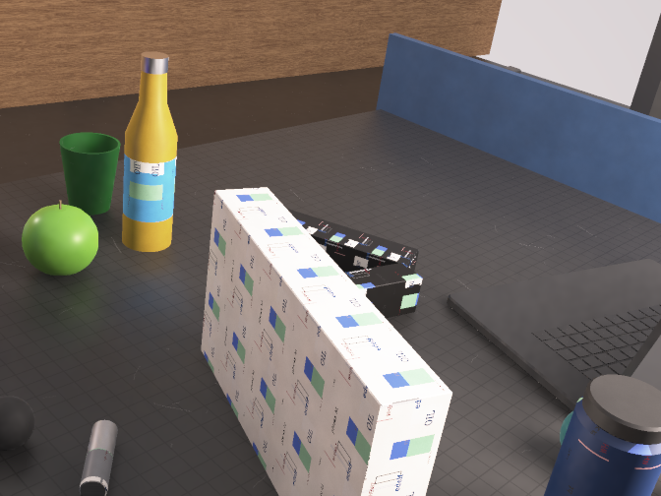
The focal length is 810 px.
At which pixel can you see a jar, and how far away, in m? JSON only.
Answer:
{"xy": [615, 440], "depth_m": 0.560}

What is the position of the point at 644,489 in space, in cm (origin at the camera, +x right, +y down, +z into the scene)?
(21.9, 16.8, 57.5)

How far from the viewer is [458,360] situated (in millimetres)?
856

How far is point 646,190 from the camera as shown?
1.282 m

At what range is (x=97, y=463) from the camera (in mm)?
617

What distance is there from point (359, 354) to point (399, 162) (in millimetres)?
863

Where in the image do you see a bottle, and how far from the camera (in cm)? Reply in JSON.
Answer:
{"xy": [150, 161], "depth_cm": 91.1}

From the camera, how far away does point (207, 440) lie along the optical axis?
689mm

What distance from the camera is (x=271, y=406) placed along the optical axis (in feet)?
2.104

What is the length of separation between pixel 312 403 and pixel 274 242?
0.142 meters

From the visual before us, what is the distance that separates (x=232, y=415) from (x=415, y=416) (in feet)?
0.872

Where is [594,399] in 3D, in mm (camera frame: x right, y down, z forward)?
(183, 105, 571)

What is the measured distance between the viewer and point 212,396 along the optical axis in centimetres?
74.3

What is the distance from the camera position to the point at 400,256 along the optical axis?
96.8cm

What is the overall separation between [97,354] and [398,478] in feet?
1.208

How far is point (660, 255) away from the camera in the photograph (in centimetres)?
117.1
